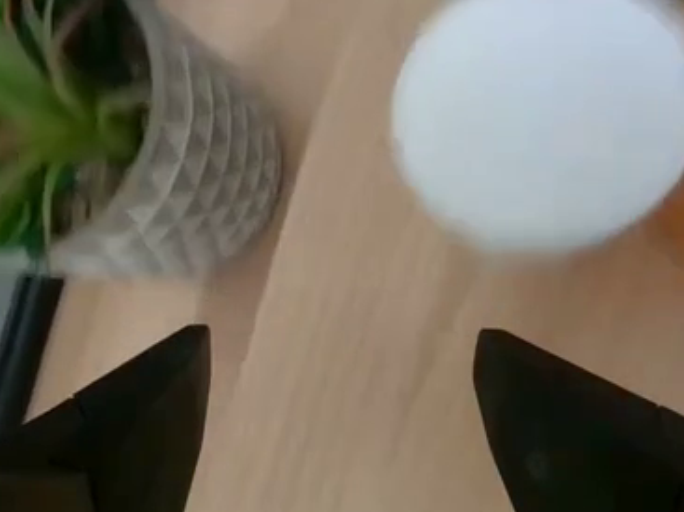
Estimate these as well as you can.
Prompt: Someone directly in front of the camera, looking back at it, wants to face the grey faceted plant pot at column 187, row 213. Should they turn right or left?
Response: right

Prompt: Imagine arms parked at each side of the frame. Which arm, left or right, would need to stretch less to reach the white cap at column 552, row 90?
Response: right

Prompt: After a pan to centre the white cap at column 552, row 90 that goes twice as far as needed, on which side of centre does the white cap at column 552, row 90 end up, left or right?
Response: left

